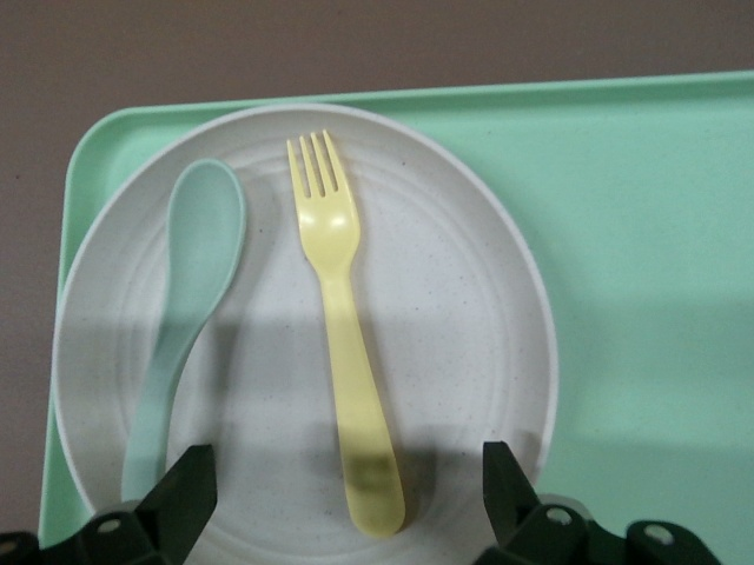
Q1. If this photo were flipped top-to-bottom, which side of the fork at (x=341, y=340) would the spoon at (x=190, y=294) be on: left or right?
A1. Left

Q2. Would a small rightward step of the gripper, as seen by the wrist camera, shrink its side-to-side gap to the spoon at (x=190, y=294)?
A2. No

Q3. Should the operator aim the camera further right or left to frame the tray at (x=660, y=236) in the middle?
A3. Right

